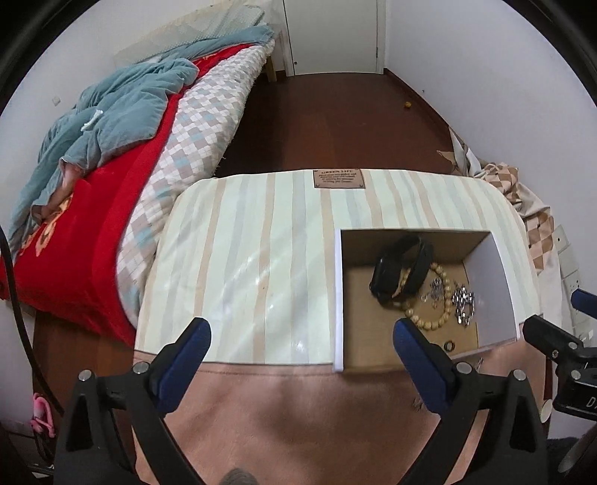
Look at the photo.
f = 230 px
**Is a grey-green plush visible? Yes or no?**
No

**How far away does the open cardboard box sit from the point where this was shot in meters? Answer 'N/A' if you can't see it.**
Close to 0.171 meters.

